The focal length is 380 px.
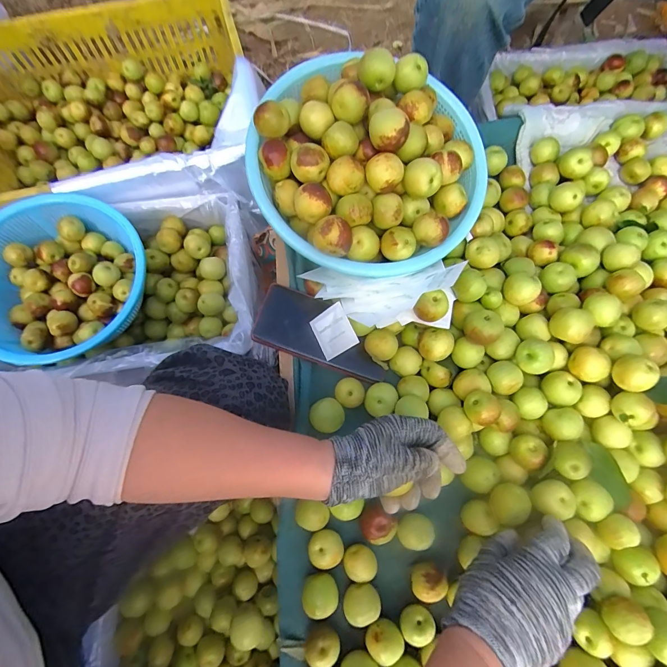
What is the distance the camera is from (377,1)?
1076 mm

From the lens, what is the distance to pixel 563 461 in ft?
1.252

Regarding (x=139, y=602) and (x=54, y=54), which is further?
(x=54, y=54)

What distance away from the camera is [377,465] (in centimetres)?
30.6

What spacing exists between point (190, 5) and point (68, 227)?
0.460 metres

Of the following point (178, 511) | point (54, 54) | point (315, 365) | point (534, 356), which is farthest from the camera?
point (54, 54)

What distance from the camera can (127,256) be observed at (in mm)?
635

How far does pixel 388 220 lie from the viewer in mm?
404

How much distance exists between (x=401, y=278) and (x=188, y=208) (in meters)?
0.432

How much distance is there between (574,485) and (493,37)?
599 mm

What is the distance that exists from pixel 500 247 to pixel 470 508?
290 mm

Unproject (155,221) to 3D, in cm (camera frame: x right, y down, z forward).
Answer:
(-31.4, -19.7, 67.1)

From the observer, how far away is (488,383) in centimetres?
41.0

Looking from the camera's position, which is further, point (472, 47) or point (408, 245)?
point (472, 47)

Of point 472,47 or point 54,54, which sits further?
point 54,54

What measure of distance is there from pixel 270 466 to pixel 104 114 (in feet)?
2.690

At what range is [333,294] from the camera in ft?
1.371

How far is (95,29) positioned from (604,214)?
0.880 metres

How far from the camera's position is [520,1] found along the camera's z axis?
21.09 inches

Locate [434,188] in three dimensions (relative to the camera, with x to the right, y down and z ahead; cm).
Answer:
(10.6, -15.2, 39.9)

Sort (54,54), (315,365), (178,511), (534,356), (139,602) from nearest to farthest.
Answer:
(178,511), (534,356), (315,365), (139,602), (54,54)

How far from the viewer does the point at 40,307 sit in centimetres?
59.0

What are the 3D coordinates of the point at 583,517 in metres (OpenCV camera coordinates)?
(0.244, 0.181, 0.373)
